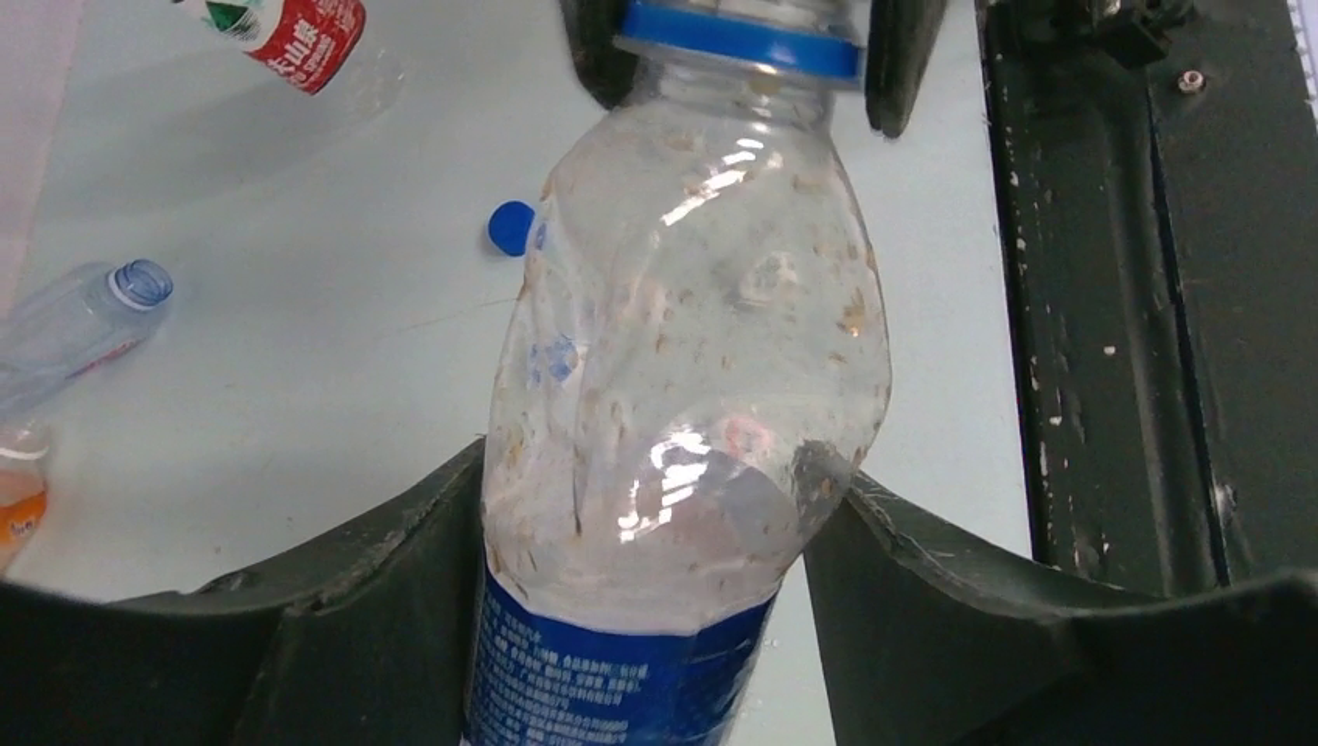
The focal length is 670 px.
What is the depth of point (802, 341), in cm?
9.3
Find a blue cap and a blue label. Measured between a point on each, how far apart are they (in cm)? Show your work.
Blue cap: pixel (509, 227), depth ≈ 38.6 cm
Blue label: pixel (606, 681), depth ≈ 9.5 cm
Difference across the image ≈ 15.2 cm
Depth difference = 38.6 - 9.5 = 29.1 cm
Straight-line distance = √(difference across the image² + depth difference²) = √(15.2² + 29.1²) = 32.8 cm
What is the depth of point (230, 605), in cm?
6.1
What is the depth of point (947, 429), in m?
0.302
